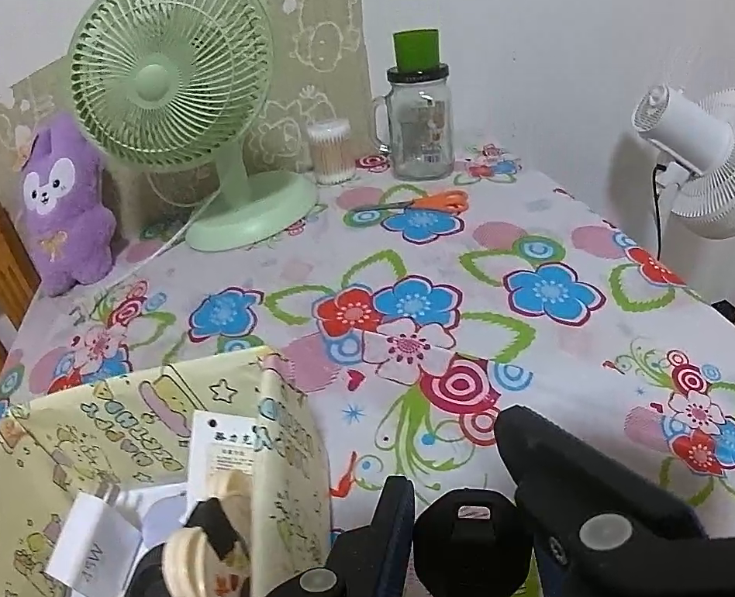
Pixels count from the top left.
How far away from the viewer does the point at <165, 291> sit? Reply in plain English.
About 48.6 cm from the camera.
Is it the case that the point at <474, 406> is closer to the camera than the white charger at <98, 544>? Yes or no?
No.
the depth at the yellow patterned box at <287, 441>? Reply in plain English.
It's about 19.8 cm away.
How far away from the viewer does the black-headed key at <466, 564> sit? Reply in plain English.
The camera is 9.7 cm from the black-headed key at <466, 564>.
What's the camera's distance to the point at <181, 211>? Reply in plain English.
It's roughly 65.3 cm from the lens.
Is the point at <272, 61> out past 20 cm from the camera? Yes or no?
Yes.
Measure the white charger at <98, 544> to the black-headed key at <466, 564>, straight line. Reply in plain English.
Around 22.4 cm, point to point.
